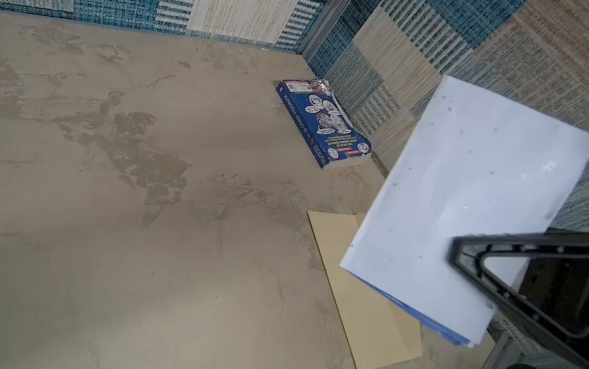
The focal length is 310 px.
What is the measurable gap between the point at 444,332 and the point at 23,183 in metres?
0.384

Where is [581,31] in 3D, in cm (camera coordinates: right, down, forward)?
(41.3, -20.8, 55.3)

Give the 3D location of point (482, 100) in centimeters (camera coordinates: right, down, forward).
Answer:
(10.4, -4.4, 20.2)

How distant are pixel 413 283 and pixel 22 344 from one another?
0.301 metres

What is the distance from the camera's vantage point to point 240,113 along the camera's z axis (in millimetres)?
549

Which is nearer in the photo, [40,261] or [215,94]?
[40,261]

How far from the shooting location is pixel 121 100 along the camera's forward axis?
16.07 inches

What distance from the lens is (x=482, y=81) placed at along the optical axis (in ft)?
2.099

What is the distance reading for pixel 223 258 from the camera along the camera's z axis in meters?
0.373

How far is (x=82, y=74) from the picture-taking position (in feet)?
1.284

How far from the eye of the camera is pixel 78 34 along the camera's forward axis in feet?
1.390

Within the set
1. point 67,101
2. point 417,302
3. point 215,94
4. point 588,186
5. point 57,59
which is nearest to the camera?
point 417,302

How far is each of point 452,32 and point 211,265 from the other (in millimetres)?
609

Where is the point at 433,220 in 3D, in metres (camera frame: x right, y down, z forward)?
(0.078, 0.020, 0.197)

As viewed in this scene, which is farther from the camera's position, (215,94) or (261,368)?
(215,94)

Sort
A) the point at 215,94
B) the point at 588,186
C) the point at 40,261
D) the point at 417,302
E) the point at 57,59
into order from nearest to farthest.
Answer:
the point at 417,302 < the point at 40,261 < the point at 57,59 < the point at 215,94 < the point at 588,186

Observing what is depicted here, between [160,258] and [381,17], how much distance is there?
679mm

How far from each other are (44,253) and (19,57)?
0.857 ft

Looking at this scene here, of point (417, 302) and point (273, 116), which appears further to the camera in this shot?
point (273, 116)

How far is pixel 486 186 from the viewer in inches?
7.84

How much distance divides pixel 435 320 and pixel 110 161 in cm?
35.7

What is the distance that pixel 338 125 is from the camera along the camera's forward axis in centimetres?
66.5

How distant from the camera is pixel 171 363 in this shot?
10.95 inches
